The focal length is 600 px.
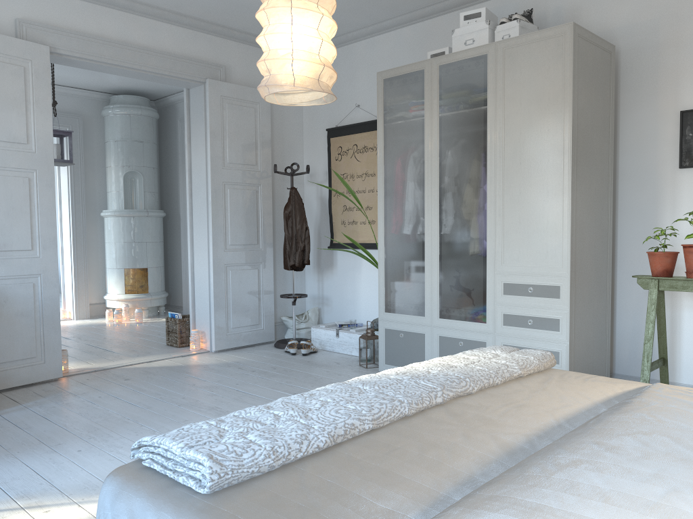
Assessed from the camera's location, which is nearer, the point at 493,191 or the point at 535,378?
the point at 535,378

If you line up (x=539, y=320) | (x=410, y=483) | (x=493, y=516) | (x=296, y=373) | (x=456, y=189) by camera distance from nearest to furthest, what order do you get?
(x=493, y=516)
(x=410, y=483)
(x=539, y=320)
(x=296, y=373)
(x=456, y=189)

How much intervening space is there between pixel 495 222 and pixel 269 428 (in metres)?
2.67

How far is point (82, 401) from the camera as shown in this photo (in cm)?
375

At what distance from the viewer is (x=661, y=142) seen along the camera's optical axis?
369 centimetres

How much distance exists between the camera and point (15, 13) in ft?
13.4

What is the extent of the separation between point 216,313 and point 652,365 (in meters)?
3.40

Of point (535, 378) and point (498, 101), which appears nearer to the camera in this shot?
point (535, 378)

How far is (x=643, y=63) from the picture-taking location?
12.3 feet

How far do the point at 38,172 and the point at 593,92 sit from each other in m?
3.63

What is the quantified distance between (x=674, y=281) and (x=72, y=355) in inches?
182

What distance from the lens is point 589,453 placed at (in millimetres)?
1142

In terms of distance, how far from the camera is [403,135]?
23.1ft

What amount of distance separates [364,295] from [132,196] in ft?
11.8

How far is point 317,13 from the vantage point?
235 cm

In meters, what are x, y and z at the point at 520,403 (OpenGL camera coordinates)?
(0.48, -0.37, -1.64)

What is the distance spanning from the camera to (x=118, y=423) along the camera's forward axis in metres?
3.29

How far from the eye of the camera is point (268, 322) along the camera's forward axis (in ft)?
18.4

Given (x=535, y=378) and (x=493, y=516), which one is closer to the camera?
(x=493, y=516)

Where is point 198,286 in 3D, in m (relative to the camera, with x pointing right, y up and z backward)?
(-1.32, -0.14, -5.35)

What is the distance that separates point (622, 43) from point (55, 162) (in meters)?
4.80

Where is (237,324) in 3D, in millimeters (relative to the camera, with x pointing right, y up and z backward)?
(-972, -480, -5369)

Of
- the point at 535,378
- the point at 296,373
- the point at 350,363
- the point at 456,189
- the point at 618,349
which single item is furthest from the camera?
the point at 456,189
